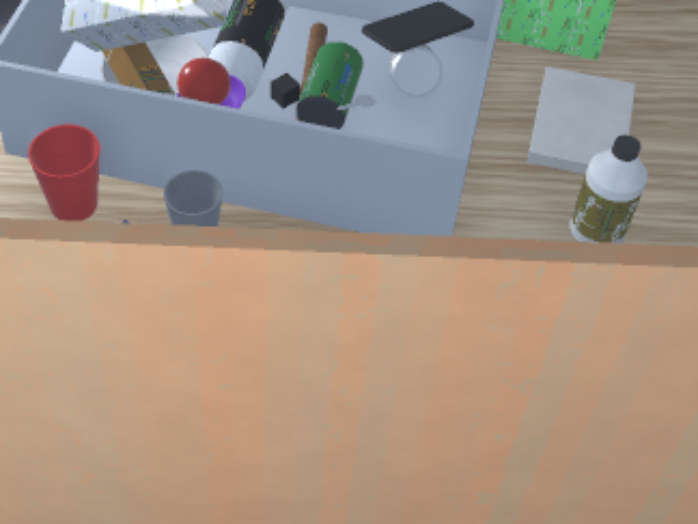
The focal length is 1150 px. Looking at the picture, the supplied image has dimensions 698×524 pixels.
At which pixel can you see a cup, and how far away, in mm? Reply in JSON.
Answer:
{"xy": [67, 158], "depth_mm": 1446}

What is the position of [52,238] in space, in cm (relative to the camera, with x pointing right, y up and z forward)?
(-22.5, 1.7, 86.3)

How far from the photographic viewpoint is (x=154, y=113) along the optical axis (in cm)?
138.0

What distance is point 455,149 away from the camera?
61.46 inches

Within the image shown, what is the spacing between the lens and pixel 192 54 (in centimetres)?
160.5

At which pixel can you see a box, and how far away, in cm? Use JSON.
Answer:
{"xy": [147, 3], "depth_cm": 137.5}

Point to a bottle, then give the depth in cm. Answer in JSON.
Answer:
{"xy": [253, 26], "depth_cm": 154.2}

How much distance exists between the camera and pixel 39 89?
4.570ft

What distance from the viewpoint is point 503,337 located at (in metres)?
0.962

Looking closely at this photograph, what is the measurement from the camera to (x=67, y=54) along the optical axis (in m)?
1.628

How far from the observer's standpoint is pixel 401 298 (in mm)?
920

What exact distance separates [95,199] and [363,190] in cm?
34.0

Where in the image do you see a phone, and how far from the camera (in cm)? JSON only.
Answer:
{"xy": [416, 26], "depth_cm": 152.3}

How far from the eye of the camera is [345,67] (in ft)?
5.025

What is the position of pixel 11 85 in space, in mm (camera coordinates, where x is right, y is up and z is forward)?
(-421, 220, 1399)

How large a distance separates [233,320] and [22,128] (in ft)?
2.134
